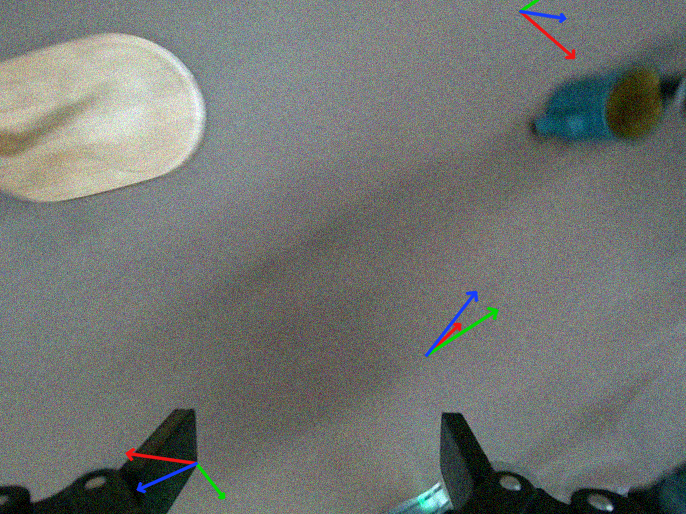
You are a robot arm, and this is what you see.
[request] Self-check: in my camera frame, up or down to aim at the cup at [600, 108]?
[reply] up
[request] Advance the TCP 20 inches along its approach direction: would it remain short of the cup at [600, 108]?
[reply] no
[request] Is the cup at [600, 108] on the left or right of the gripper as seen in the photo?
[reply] right
